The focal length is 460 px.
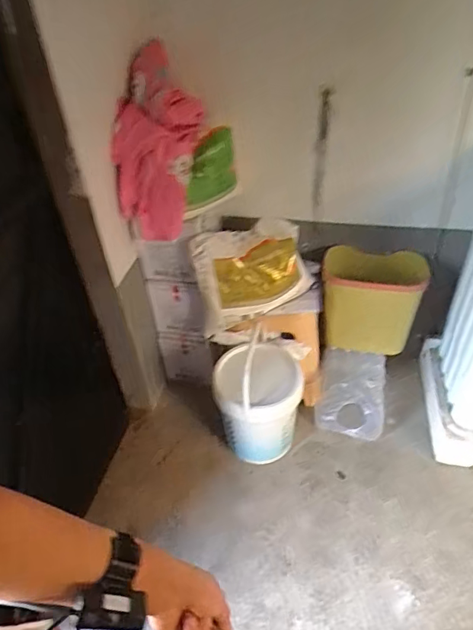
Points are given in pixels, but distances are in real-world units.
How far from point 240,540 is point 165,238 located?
103.0cm

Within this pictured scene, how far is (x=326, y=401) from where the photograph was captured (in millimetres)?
1724

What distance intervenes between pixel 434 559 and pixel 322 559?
1.134 feet

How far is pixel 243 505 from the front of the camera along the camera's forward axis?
1.609 meters

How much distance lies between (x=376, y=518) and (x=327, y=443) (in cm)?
31.8

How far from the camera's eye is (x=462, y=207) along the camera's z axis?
63.22 inches

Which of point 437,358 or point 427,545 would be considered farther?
point 437,358

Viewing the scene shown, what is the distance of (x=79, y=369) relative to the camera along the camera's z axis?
1.616 meters

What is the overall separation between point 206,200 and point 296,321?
1.693 ft

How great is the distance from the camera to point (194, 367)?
194.1cm

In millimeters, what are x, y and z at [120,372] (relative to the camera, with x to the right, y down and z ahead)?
(-433, 214, 1718)

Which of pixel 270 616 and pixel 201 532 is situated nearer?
pixel 270 616

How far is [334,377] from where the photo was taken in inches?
70.36

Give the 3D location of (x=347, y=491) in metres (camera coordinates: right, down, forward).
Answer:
(0.392, 0.625, 1.631)

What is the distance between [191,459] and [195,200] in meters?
0.954

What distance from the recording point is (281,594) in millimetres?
1394

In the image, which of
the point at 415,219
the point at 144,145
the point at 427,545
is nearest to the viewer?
the point at 144,145

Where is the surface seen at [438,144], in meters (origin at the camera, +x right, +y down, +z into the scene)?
(0.653, -0.550, 1.485)

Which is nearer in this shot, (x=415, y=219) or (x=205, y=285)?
(x=205, y=285)

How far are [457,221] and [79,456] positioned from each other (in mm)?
1694

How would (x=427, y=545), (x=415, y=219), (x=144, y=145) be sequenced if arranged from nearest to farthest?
(x=144, y=145) → (x=427, y=545) → (x=415, y=219)

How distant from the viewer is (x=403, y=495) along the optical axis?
1.600 meters

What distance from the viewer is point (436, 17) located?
3.902ft
